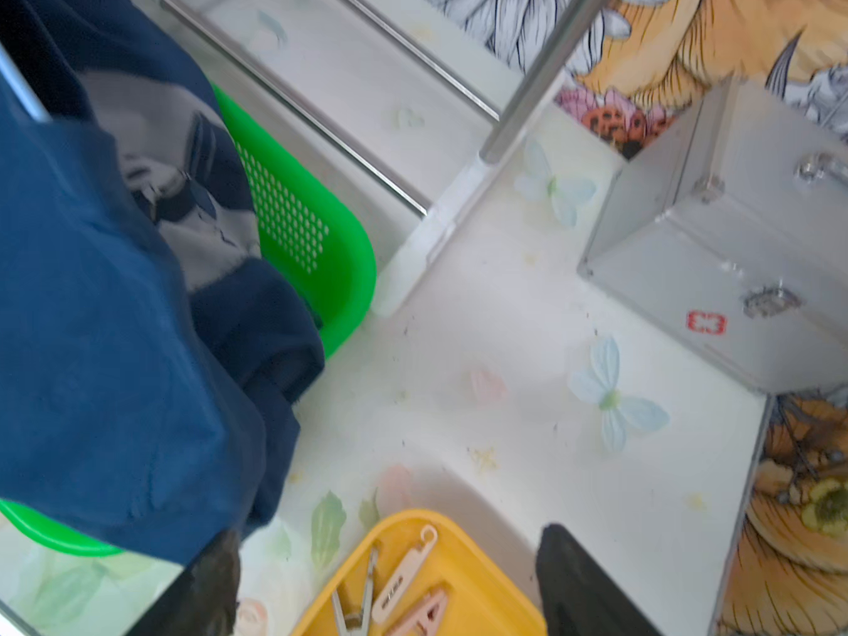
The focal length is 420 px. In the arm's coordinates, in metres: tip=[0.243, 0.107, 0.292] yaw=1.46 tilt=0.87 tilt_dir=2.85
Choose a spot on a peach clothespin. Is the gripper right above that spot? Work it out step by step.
Peach clothespin: pixel (423, 619)
Spot straight below the gripper: (320, 503)
Offset right in the image ≈ 0.085 m
Offset up in the image ≈ -0.075 m
Image right, in the arm's axes = (cos(yaw), sin(yaw)) = (cos(1.46), sin(1.46)) = (0.111, 0.994)
Image up, in the arm's axes = (-sin(yaw), cos(yaw)) = (-0.994, 0.111)
Move = offset right × image right + offset up × image up = 0.085 × (0.111, 0.994) + (-0.075) × (-0.994, 0.111) = (0.084, 0.076) m
Target = tip + move = (0.243, 0.107) + (0.084, 0.076) = (0.327, 0.183) m
Distance to move = √(0.084² + 0.076²) = 0.113 m
Lined up (within 0.02 m)? 0.113 ≥ 0.02, so no
